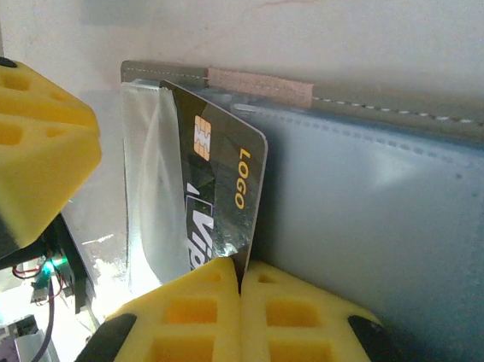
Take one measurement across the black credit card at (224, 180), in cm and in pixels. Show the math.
Actual size ≈ 4.3 cm
Edge pixels: (212, 103), (239, 271)
Apparent size = sqrt((239 - 212)^2 + (271 - 103)^2) = 170 px
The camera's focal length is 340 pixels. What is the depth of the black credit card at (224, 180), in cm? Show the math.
Depth = focal length * actual size / apparent size = 340 * 4.3 / 170 = 8.6 cm
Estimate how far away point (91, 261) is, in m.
0.27
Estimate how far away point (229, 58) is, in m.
0.10
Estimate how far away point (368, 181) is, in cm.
6.4
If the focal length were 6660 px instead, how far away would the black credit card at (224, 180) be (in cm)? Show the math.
Depth = focal length * actual size / apparent size = 6660 * 4.3 / 170 = 168.5 cm
